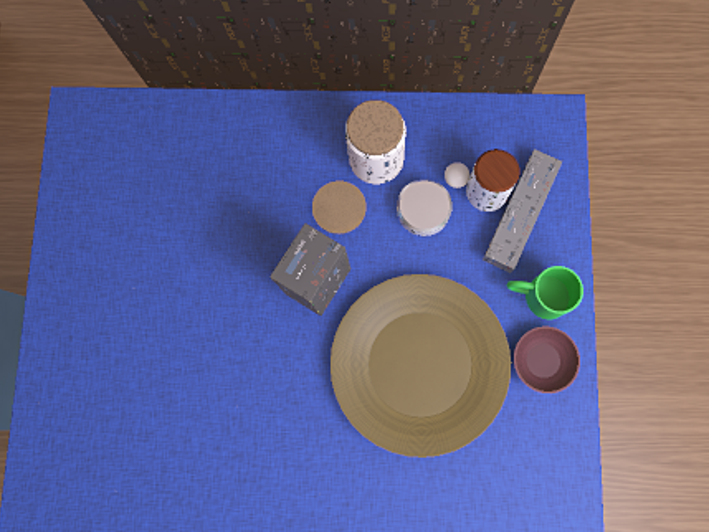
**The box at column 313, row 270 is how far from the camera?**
1.05 meters, roughly.

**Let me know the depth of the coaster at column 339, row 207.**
I'd estimate 1.24 meters.

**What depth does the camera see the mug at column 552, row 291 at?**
The mug at column 552, row 291 sits about 1.20 meters away.

